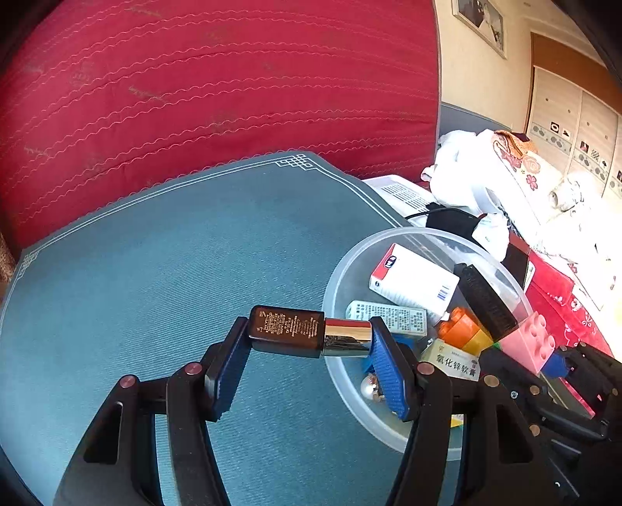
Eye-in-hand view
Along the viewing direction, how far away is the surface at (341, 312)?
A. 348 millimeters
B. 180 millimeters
B. 180 millimeters
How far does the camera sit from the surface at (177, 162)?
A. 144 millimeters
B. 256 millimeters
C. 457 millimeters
C. 457 millimeters
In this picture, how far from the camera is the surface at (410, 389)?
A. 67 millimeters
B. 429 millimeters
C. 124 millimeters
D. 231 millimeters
A. 67 millimeters
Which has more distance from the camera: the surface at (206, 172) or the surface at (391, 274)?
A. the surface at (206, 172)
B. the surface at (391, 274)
A. the surface at (206, 172)
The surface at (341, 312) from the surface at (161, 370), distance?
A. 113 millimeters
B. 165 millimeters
B. 165 millimeters
